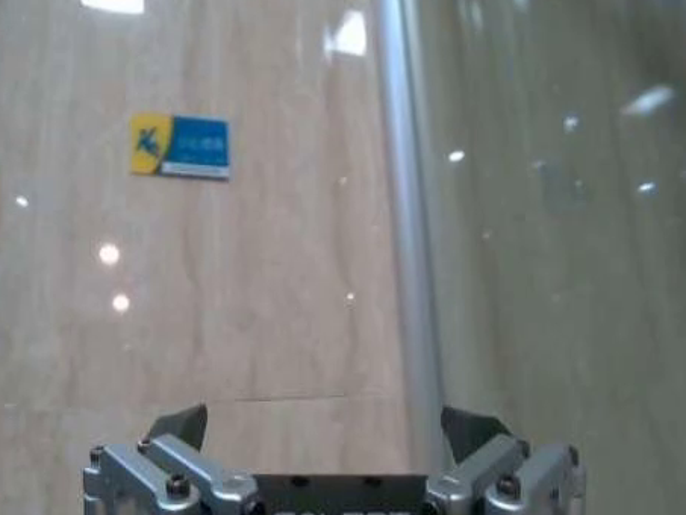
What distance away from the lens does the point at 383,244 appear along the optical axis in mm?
740

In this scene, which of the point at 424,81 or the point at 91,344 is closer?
the point at 91,344

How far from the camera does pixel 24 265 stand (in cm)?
58.6

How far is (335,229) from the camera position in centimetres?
72.4

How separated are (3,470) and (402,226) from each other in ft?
1.845

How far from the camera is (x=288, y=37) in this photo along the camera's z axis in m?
0.775

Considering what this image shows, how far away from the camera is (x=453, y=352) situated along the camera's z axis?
714 mm

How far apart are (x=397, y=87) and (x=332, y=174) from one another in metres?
0.166

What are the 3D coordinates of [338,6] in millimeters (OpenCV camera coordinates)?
(-10, -309, 817)

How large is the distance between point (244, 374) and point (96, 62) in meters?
0.391

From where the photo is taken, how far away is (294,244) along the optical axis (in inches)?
27.58

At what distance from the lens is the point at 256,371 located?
0.642 metres

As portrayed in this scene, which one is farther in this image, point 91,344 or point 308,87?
point 308,87

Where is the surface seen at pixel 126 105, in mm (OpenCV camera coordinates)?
(-307, -162, 677)

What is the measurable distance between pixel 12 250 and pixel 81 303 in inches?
3.89

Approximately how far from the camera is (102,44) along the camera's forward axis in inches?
26.75

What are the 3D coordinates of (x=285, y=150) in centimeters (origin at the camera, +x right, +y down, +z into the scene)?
(-8.7, -11.9, 73.0)

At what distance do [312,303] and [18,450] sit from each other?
380 millimetres

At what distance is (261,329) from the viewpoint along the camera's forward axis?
0.657 metres

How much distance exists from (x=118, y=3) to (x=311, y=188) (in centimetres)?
34.5
